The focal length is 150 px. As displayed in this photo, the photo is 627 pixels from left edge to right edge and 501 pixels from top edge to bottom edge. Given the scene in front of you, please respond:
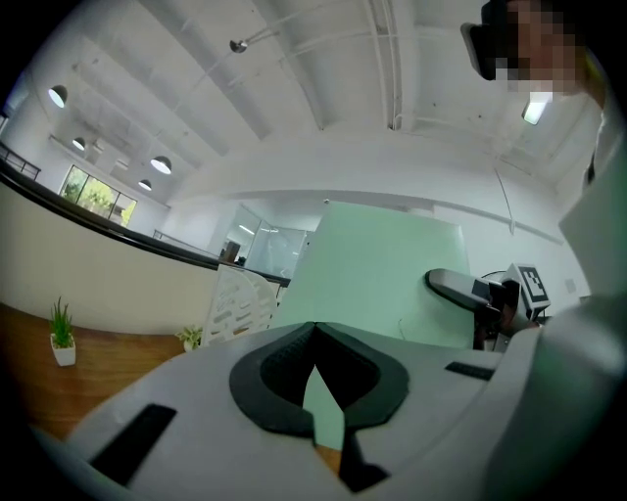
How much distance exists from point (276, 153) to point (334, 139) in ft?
3.44

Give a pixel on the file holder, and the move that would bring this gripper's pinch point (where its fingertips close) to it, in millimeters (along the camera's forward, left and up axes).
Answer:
(240, 302), offset (112, 130, -35)

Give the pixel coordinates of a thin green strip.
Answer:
[323,411]

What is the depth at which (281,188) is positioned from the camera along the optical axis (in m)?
1.98

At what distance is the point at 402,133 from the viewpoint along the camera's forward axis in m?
1.61

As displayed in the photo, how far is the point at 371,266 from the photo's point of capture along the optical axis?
0.18 metres

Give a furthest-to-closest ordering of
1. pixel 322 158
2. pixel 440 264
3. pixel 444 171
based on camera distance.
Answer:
pixel 322 158
pixel 444 171
pixel 440 264

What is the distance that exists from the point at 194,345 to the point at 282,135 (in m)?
3.37

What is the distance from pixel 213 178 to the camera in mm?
2956

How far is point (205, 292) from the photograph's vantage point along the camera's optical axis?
0.49 metres

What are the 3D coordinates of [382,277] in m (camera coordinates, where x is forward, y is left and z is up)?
(0.169, -0.083, -0.034)

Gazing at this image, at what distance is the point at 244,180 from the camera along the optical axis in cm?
240.1

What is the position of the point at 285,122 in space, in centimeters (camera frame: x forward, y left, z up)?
(230.3, 55.3, 244.2)

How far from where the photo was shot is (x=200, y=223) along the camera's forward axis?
2.94 m

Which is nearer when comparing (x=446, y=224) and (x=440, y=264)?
(x=440, y=264)

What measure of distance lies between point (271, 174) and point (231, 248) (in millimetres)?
1310

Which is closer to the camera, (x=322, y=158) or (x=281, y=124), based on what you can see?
(x=322, y=158)

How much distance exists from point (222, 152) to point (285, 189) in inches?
114.54

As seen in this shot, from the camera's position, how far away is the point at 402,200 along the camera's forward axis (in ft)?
4.83
